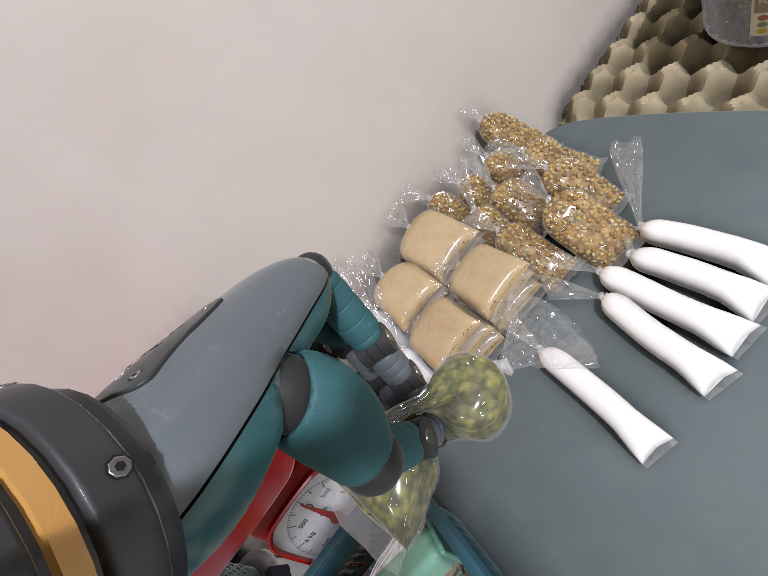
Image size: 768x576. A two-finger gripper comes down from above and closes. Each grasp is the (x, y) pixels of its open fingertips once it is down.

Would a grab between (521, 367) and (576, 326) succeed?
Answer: No

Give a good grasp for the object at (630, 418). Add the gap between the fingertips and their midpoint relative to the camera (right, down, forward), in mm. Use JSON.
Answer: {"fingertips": [[578, 413], [618, 379]], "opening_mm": 49, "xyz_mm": [205, 104, 345]}

